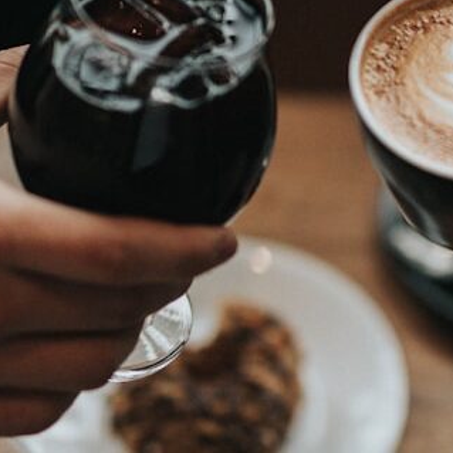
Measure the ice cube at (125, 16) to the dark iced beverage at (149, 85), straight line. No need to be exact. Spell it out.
Thirty-eight millimetres.
